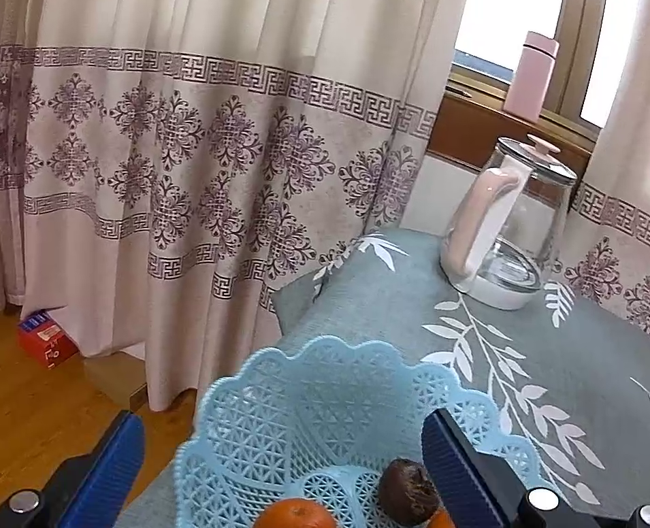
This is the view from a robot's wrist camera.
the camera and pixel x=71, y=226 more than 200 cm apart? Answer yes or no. no
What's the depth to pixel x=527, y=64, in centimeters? 59.2 cm
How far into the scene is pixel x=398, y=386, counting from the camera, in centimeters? 25.8 cm
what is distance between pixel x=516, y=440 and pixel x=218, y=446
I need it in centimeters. 18.2 cm
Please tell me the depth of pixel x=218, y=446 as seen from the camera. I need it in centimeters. 17.7 cm
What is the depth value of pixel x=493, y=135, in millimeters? 643 mm
